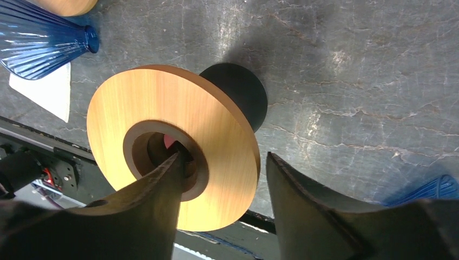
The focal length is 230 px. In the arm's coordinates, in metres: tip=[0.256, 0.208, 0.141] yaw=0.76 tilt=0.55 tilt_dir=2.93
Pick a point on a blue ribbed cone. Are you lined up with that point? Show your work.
Blue ribbed cone: pixel (43, 40)
Where the gripper would land: (225, 157)
Gap right in the image ≈ -0.245 m
Gap up in the image ≈ 0.063 m
Image right, in the arm's axes = (cos(yaw), sin(yaw)) = (cos(0.76), sin(0.76)) = (0.725, 0.689)
Image up, in the arm's axes = (-sin(yaw), cos(yaw)) = (-0.689, 0.725)
Move = gap right * image right + gap up * image up = -0.245 * (0.725, 0.689) + 0.063 * (-0.689, 0.725) = (-0.221, -0.123) m
Goal = tip + move = (0.256, 0.208) + (-0.221, -0.123) = (0.035, 0.085) m
Distance to move = sqrt((-0.221)^2 + (-0.123)^2) = 0.253 m
Lined up (within 0.02 m)? 0.253 >= 0.02, so no
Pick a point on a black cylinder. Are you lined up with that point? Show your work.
Black cylinder: pixel (238, 82)
Where the gripper would land: (225, 157)
Gap right in the image ≈ -0.021 m (as if seen from straight overhead; perspective puts the point's pixel right of the landing spot)
Gap up in the image ≈ 0.024 m
Image right, in the arm's axes = (cos(yaw), sin(yaw)) = (cos(0.76), sin(0.76)) = (0.725, 0.689)
Image up, in the arm's axes = (-sin(yaw), cos(yaw)) = (-0.689, 0.725)
Move = gap right * image right + gap up * image up = -0.021 * (0.725, 0.689) + 0.024 * (-0.689, 0.725) = (-0.032, 0.003) m
Goal = tip + move = (0.256, 0.208) + (-0.032, 0.003) = (0.224, 0.211) m
Distance to move = sqrt((-0.032)^2 + 0.003^2) = 0.032 m
Lined up (within 0.02 m)? 0.032 >= 0.02, so no
